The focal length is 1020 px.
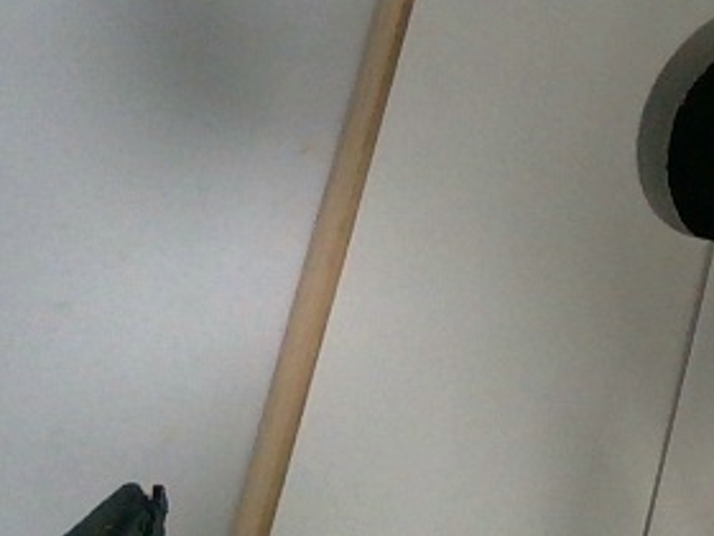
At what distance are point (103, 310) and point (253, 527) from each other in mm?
61

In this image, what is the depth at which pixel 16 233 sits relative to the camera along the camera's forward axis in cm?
22.5

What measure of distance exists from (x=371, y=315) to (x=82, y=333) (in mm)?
65

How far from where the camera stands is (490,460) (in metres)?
0.18

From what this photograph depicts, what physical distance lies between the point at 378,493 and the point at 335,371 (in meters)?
0.03

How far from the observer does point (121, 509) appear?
0.10 meters

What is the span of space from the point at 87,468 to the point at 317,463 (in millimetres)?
53

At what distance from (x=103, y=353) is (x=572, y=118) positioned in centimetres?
11.9

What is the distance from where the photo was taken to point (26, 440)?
0.23 metres

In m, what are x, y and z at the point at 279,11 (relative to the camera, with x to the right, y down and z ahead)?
(-0.019, -0.063, 0.253)

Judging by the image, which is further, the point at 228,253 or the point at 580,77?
the point at 228,253

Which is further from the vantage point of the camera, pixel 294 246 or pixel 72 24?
pixel 294 246

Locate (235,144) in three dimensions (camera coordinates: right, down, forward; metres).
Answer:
(-0.029, -0.030, 0.250)

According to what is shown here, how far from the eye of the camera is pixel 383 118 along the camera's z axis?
0.795ft

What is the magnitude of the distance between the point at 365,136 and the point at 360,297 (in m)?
0.04

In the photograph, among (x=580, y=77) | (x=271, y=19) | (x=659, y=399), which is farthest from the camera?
(x=271, y=19)

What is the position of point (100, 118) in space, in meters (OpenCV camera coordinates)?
(-0.057, -0.033, 0.232)

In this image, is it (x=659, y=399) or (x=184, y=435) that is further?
(x=184, y=435)

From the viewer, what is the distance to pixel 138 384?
0.24m

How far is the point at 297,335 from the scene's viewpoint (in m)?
0.25

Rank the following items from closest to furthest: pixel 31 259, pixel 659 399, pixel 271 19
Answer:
pixel 659 399
pixel 31 259
pixel 271 19

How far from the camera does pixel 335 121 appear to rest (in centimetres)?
26.3

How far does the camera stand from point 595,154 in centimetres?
18.4
